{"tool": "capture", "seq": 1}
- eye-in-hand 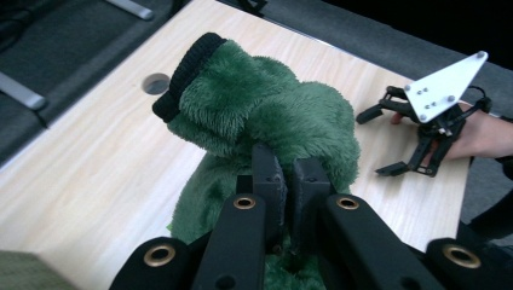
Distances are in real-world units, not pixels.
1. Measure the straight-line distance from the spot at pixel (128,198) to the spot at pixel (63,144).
5.7 inches
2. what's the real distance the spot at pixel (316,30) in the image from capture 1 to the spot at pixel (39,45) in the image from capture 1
58.7 inches
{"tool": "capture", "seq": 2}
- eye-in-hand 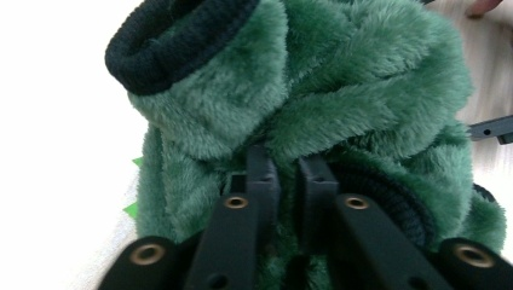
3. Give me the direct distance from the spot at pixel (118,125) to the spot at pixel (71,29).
2.1 inches
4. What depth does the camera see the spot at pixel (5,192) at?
4.1 inches
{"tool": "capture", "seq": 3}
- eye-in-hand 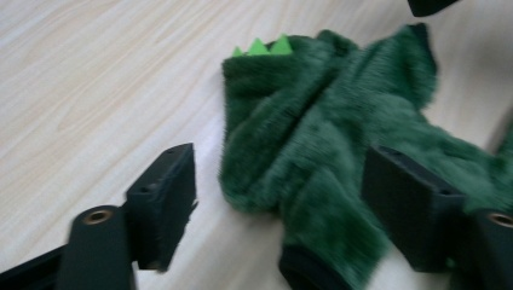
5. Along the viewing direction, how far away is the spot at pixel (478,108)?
8.3 inches
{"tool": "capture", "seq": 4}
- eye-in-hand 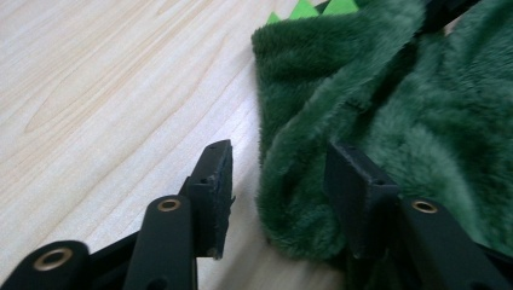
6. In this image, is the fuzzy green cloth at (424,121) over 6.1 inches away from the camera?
no
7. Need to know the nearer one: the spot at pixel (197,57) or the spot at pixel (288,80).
the spot at pixel (288,80)
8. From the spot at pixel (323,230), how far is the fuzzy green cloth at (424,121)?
2.8 inches
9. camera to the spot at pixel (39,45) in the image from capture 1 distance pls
53.9 inches
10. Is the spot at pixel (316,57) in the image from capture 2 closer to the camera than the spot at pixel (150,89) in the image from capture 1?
yes
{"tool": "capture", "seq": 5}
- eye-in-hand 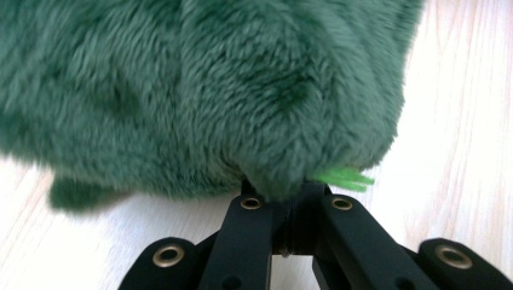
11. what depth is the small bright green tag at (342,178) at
3.2 inches
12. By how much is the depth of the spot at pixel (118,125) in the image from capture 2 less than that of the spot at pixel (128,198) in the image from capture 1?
9.6 inches
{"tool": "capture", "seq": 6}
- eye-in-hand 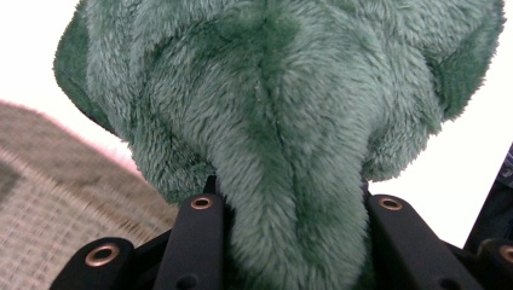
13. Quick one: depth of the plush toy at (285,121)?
2.8 inches
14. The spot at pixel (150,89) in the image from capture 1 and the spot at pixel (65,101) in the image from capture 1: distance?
41.3 inches
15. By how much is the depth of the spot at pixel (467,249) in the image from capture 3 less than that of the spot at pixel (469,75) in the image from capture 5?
3.1 inches
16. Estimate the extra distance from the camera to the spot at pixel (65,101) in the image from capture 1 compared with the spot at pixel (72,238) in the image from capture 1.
34.9 inches
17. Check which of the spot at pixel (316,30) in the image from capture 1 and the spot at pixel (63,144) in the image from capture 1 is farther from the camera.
the spot at pixel (316,30) in the image from capture 1
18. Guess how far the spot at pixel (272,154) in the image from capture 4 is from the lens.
3.9 inches
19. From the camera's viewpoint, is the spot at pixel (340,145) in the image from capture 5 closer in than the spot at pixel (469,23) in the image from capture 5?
yes
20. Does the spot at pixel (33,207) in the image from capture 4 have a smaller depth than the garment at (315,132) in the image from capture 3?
yes
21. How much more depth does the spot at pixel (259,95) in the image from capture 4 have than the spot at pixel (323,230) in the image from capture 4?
1.5 inches
